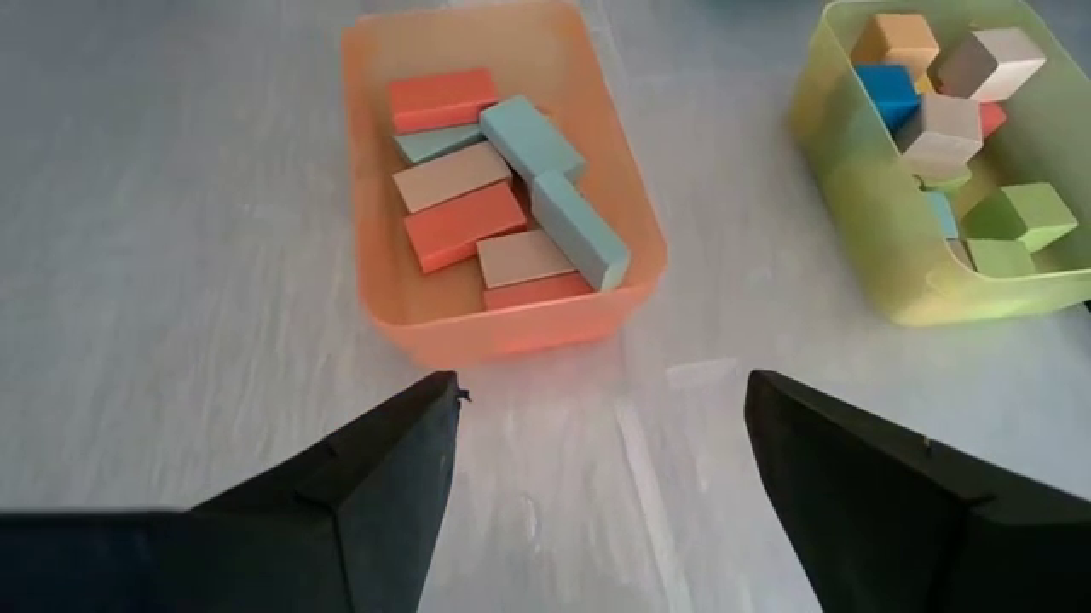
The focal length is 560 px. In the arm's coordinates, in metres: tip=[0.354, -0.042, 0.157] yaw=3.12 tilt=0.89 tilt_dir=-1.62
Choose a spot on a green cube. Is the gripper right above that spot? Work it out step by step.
Green cube: at (1025, 215)
Where the gripper would land: (556, 526)
Gap right in the picture ≈ 0.250 m
Gap up in the picture ≈ 0.150 m
Picture right, in the arm's axes = (cos(yaw), sin(yaw)) = (cos(3.12), sin(3.12)) = (-1.000, 0.022)
Picture up, in the arm's axes = (-sin(yaw), cos(yaw)) = (-0.022, -1.000)
Move = gap right × picture right + gap up × picture up = 0.250 × (-1.000, 0.022) + 0.150 × (-0.022, -1.000) = (-0.253, -0.144) m
Target = tip + move = (0.354, -0.042) + (-0.253, -0.144) = (0.101, -0.186) m
Distance to move = √((-0.253)² + (-0.144)²) = 0.291 m
Lined up (within 0.02 m)? 0.291 ≥ 0.02, so no
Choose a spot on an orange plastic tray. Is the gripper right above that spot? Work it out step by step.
Orange plastic tray: at (520, 40)
Where the gripper would land: (556, 526)
Gap right in the picture ≈ -0.021 m
Gap up in the picture ≈ 0.248 m
Picture right, in the arm's axes = (cos(yaw), sin(yaw)) = (cos(3.12), sin(3.12)) = (-1.000, 0.022)
Picture up, in the arm's axes = (-sin(yaw), cos(yaw)) = (-0.022, -1.000)
Move = gap right × picture right + gap up × picture up = -0.021 × (-1.000, 0.022) + 0.248 × (-0.022, -1.000) = (0.016, -0.248) m
Target = tip + move = (0.354, -0.042) + (0.016, -0.248) = (0.370, -0.290) m
Distance to move = √(0.016² + (-0.248)²) = 0.249 m
Lined up (within 0.02 m)? 0.249 ≥ 0.02, so no
